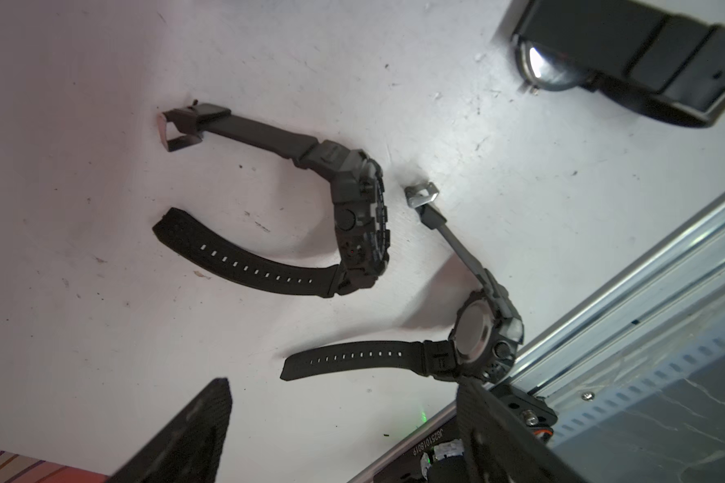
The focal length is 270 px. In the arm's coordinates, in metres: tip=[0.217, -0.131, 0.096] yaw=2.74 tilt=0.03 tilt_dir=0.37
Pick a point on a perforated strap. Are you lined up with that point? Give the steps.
Perforated strap: at (180, 231)
Where the gripper would land: (343, 258)
Gap right in the image ≈ -0.089 m
Gap up in the image ≈ 0.024 m
Image right, in the arm's axes = (cos(yaw), sin(yaw)) = (cos(2.74), sin(2.74)) = (-0.920, 0.391)
Image up, in the arm's axes = (-sin(yaw), cos(yaw)) = (-0.391, -0.920)
Move = gap right · image right + gap up · image up = -0.089 · (-0.920, 0.391) + 0.024 · (-0.391, -0.920) = (0.072, -0.057) m
Target = tip + move = (0.217, -0.131) + (0.072, -0.057) = (0.289, -0.188) m
Length of the move = √(0.072² + (-0.057)²) = 0.092 m
Lined up (within 0.02 m)? 0.092 ≥ 0.02, so no
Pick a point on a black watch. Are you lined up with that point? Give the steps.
Black watch: at (352, 172)
Where the gripper would land: (343, 258)
Gap right in the image ≈ 0.003 m
Gap up in the image ≈ 0.062 m
Image right, in the arm's axes = (cos(yaw), sin(yaw)) = (cos(2.74), sin(2.74)) = (-0.920, 0.391)
Image up, in the arm's axes = (-sin(yaw), cos(yaw)) = (-0.391, -0.920)
Move = gap right · image right + gap up · image up = 0.003 · (-0.920, 0.391) + 0.062 · (-0.391, -0.920) = (-0.027, -0.056) m
Target = tip + move = (0.217, -0.131) + (-0.027, -0.056) = (0.190, -0.187) m
Length of the move = √((-0.027)² + (-0.056)²) = 0.062 m
Lined up (within 0.02 m)? 0.062 ≥ 0.02, so no
